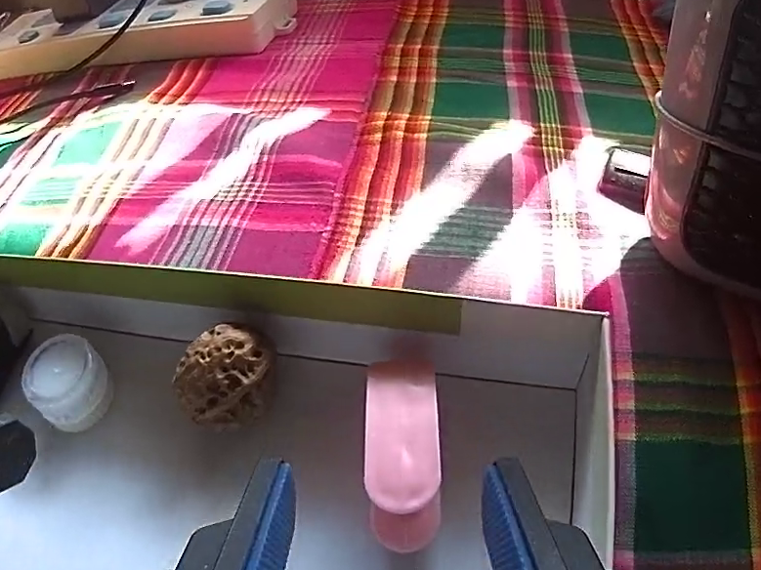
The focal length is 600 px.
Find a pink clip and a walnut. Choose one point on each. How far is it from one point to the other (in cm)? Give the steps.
Pink clip: at (400, 389), depth ≈ 14.9 cm
Walnut: at (227, 367), depth ≈ 15.2 cm
Gap in the image plane ≈ 4.5 cm
Depth gap = 15.2 − 14.9 = 0.3 cm
Straight-line distance = √(gap in the image plane² + depth gap²) = √(4.5² + 0.3²) = 4.5 cm
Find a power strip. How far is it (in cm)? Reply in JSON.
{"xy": [237, 15], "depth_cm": 30.8}
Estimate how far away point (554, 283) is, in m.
0.20
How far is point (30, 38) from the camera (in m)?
0.34
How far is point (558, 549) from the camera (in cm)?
8.9
